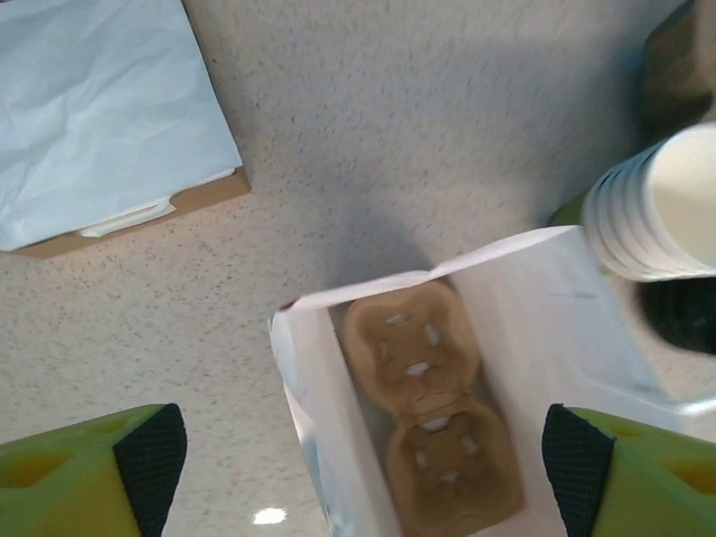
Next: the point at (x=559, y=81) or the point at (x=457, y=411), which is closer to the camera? the point at (x=457, y=411)
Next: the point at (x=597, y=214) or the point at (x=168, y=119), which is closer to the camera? the point at (x=597, y=214)
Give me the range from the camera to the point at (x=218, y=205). about 41 centimetres
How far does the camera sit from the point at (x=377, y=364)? about 38 centimetres
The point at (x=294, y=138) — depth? about 42 centimetres
